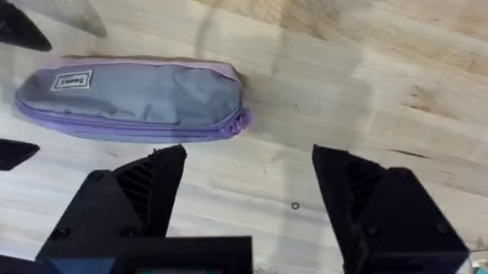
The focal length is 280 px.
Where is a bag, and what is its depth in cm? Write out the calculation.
Location: (130, 99)
Endpoints: (14, 97), (241, 101)
Size in the image = sqrt((241 - 14)^2 + (101 - 97)^2) = 227 px
Actual size: about 21.6 cm
Distance = focal length * actual size / size in the image = 280 * 21.6 / 227 = 26.6 cm
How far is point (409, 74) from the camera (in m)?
0.32
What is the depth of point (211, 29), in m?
0.31
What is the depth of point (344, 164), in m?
0.16
